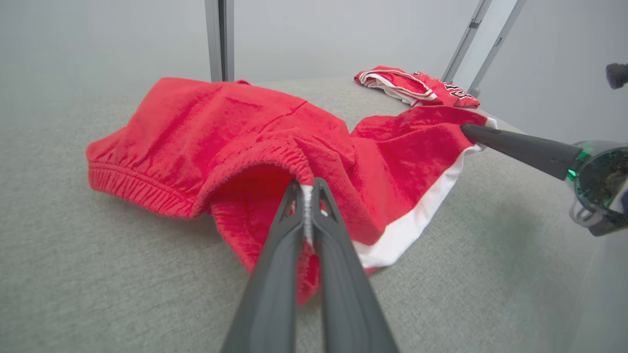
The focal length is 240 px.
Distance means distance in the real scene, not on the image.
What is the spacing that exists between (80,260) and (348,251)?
6.52 inches

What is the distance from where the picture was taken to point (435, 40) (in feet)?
3.198

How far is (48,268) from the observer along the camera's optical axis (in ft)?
0.424

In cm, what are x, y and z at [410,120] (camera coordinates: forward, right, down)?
(23.8, 9.7, -5.0)

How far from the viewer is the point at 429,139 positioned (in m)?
0.217

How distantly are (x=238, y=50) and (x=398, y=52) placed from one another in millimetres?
614

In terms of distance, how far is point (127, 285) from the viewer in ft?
0.436

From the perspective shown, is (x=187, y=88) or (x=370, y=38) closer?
(x=187, y=88)

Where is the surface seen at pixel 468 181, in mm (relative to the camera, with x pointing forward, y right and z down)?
(274, 179, 12)

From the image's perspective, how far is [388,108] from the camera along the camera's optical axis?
1.242 feet

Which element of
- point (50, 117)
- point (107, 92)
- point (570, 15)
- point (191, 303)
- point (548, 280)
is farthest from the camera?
point (570, 15)

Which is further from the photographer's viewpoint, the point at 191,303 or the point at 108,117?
the point at 108,117

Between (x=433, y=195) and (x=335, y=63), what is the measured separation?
705 mm

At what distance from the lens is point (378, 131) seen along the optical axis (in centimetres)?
25.2

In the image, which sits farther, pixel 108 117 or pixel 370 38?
pixel 370 38

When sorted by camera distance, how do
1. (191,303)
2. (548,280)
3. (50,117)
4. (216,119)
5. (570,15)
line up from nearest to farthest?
(191,303), (216,119), (548,280), (50,117), (570,15)

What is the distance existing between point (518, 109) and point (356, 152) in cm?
120.9

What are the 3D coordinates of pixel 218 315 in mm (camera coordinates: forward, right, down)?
(133, -53, 81)

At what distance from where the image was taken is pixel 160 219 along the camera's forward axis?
0.165m

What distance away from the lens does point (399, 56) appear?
3.049 ft

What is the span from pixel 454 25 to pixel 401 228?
1.138 m

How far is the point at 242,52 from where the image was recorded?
633 millimetres

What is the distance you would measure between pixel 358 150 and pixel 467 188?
0.146 m
